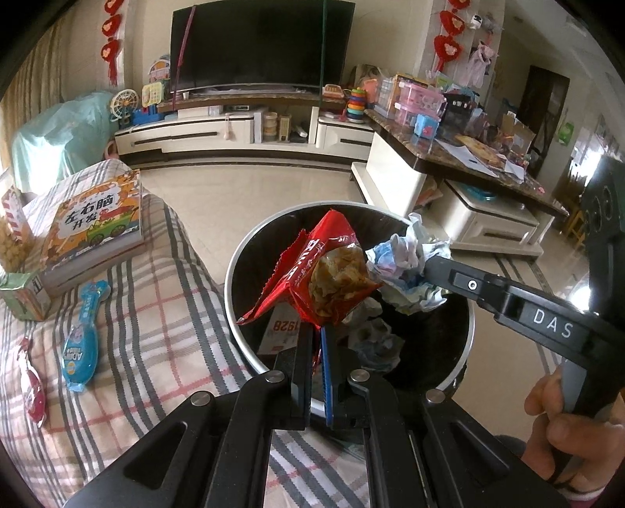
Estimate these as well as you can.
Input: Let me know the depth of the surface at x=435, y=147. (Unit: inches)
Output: 29 inches
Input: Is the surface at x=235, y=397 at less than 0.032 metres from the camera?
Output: No
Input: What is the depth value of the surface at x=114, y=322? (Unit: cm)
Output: 14 centimetres
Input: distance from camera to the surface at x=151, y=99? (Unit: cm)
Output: 109 centimetres
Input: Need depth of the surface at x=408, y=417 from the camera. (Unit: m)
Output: 0.06 metres
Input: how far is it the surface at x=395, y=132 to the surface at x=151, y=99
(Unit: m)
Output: 1.68 metres
